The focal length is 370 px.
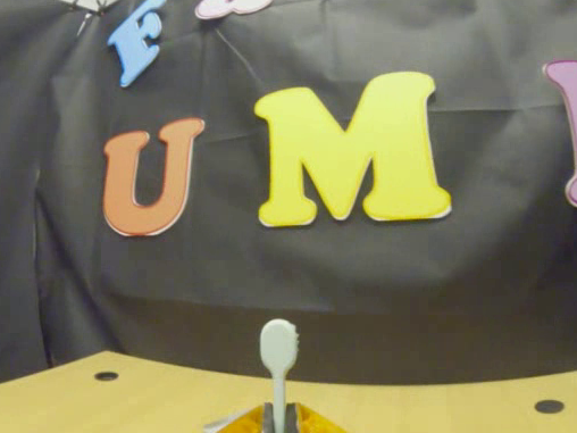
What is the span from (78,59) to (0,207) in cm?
65.8

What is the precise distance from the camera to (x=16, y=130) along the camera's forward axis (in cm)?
90.9

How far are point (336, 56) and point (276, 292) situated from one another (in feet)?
1.837

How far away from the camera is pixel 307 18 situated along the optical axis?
753 millimetres

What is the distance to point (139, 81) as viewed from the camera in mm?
906

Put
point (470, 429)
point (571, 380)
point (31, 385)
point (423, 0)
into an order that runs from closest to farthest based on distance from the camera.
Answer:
point (470, 429)
point (571, 380)
point (31, 385)
point (423, 0)

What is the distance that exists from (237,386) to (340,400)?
201mm

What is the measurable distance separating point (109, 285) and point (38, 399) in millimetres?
363

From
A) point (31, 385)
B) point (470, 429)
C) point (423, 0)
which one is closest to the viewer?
point (470, 429)

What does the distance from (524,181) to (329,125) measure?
1.218 ft

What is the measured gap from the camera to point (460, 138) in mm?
576

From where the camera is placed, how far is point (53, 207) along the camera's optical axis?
903 mm

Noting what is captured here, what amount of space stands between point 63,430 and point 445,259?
70.3 cm

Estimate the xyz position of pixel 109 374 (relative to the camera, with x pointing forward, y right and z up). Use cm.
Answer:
(65.5, -39.2, -38.2)

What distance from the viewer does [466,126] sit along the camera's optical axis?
0.574m

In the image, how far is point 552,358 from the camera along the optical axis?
1.581 feet

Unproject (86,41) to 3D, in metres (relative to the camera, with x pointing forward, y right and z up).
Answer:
(1.073, -0.753, 0.767)

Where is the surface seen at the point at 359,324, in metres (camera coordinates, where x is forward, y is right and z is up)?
(0.603, 0.125, -0.212)

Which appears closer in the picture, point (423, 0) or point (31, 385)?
point (31, 385)

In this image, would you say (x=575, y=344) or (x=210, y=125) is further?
(x=210, y=125)

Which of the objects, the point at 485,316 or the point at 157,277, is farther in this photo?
the point at 157,277

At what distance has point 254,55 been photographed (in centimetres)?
77.3

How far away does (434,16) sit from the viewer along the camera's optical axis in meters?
0.637
